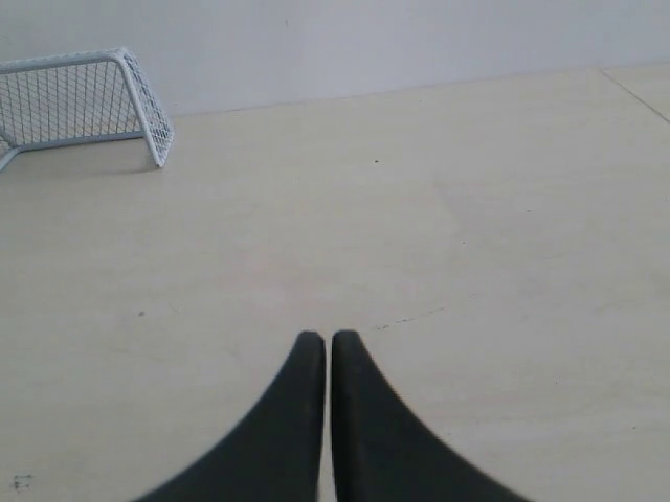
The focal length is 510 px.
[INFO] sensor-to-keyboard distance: can't see any keyboard
[INFO] depth difference (point 551,134 farther than point 277,432): 18 inches
[INFO] lens-to-point 73,36 distance: 24 inches
[INFO] point 583,52 distance from the goal at 77,98: 24 inches
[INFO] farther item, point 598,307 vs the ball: not visible
